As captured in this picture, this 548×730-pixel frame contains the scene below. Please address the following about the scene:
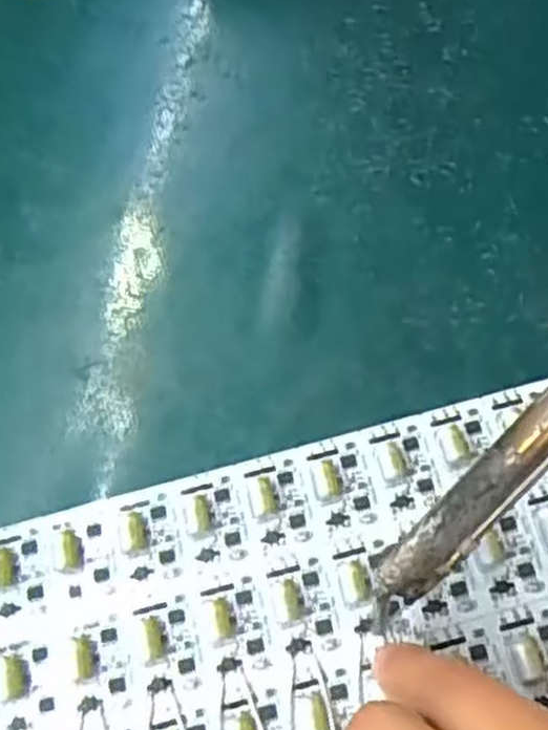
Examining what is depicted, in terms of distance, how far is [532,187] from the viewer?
0.328 m

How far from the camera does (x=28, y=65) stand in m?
0.374

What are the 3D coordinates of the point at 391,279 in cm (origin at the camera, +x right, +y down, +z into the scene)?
(4.5, -3.3, 32.1)

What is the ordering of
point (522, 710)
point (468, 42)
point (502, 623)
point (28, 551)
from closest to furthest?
point (522, 710) → point (502, 623) → point (28, 551) → point (468, 42)

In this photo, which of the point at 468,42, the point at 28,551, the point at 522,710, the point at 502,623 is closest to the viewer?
the point at 522,710

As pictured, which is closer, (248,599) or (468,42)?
(248,599)

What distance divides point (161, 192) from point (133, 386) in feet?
0.281

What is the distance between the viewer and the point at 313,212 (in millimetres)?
334

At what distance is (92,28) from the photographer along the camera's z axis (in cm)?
38.3

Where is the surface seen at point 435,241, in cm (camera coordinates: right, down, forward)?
(6.3, -4.8, 32.5)

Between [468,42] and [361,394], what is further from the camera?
[468,42]

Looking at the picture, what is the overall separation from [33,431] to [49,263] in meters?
0.070

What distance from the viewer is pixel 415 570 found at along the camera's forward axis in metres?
0.240

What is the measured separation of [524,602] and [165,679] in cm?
11.6

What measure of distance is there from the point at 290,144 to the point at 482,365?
0.125 meters

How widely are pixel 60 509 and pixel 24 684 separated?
56 millimetres

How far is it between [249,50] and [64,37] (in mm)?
86

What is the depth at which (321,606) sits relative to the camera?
0.275 meters

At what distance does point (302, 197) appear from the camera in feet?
1.105

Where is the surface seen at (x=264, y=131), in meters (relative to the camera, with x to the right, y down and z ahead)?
(-0.004, -0.099, 0.353)

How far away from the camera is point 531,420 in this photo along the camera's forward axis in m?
0.224

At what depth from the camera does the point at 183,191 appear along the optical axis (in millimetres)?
346
